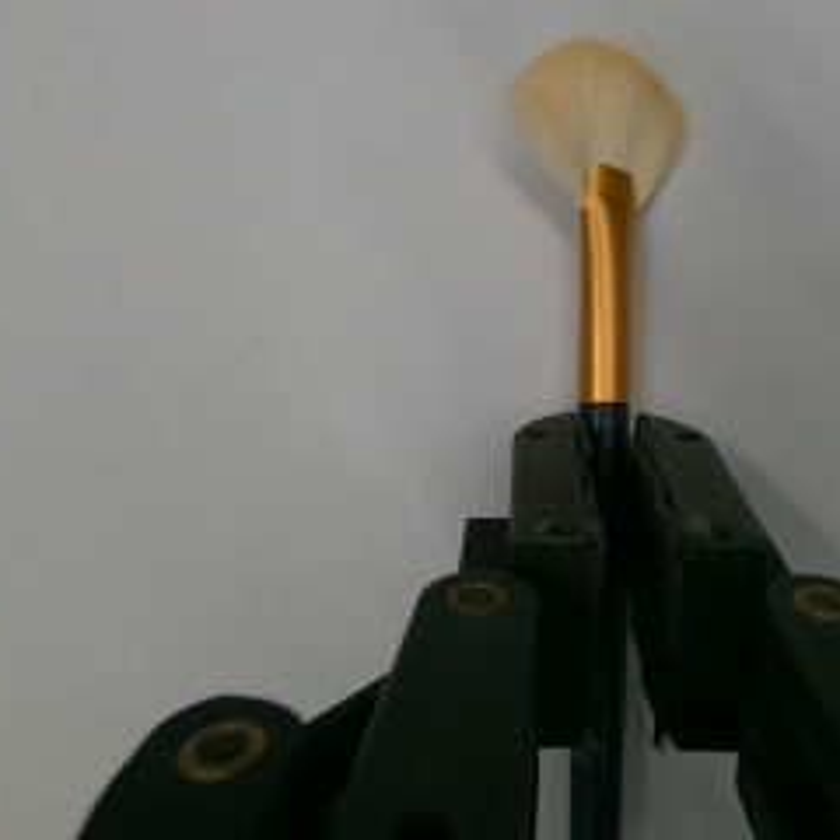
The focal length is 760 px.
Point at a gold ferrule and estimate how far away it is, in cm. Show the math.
Location: (607, 211)
Edge pixels: (609, 166), (609, 400)
Size in the image = 400 − 166 = 234 px
Physical size ≈ 3.1 cm
Distance from the camera = focal length × physical size ÷ size in the image = 760 × 3.1 ÷ 234 = 10.1 cm
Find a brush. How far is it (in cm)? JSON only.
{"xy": [596, 113], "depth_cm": 10.2}
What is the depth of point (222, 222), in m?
0.118
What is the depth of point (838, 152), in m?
0.114
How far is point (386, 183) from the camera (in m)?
0.117
